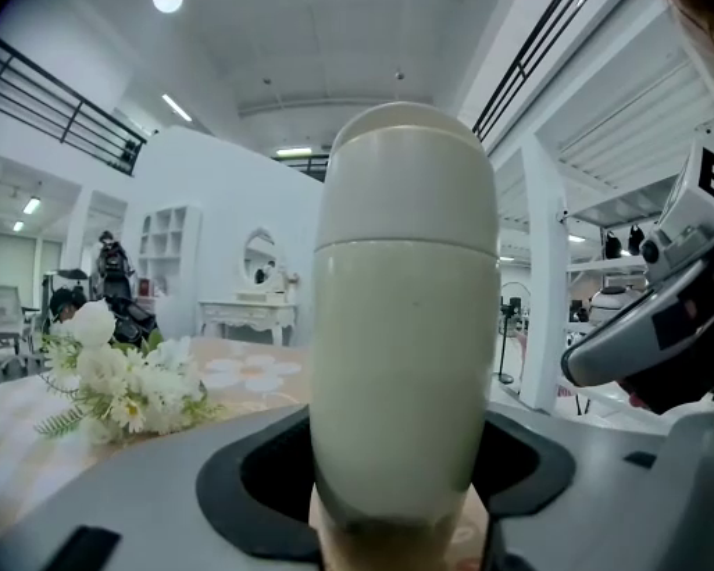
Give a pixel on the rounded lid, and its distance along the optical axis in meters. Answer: (404, 175), 0.06 metres
